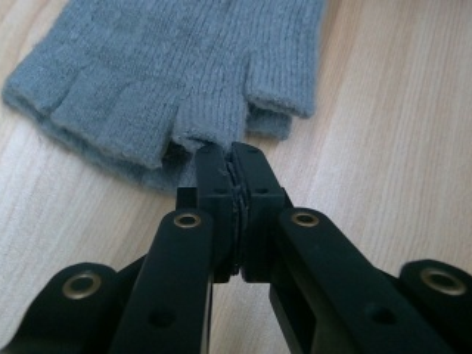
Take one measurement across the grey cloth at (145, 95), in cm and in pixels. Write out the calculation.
Real size ~ 12.5 cm
Endpoints: (3, 95), (313, 95)
Apparent size = 313 - 3 = 310 px
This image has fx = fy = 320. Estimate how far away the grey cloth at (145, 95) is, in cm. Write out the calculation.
Depth = focal length * real size / apparent size = 320 * 12.5 / 310 = 12.9 cm
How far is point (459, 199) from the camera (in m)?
0.146
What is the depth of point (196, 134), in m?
0.109
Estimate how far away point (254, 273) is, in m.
0.086
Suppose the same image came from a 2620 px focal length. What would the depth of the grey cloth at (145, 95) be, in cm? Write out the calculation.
Depth = focal length * real size / apparent size = 2620 * 12.5 / 310 = 105.6 cm
